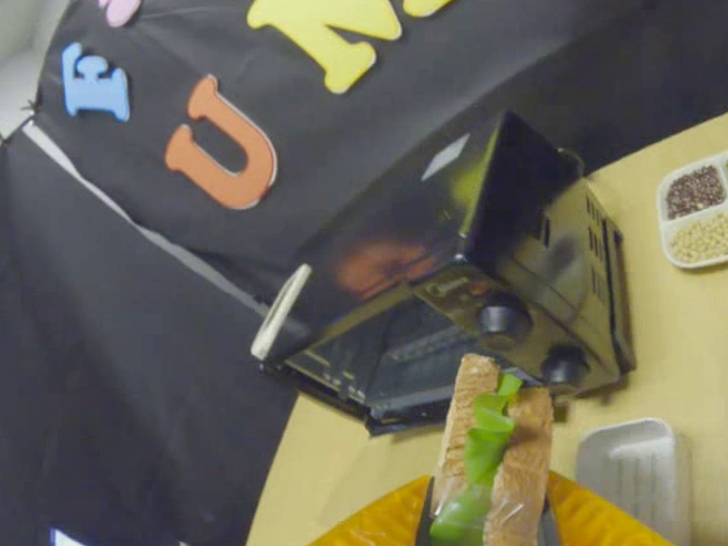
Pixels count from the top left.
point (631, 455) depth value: 21.5 cm
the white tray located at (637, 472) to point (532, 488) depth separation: 10.4 cm
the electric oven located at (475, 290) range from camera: 22.0 cm
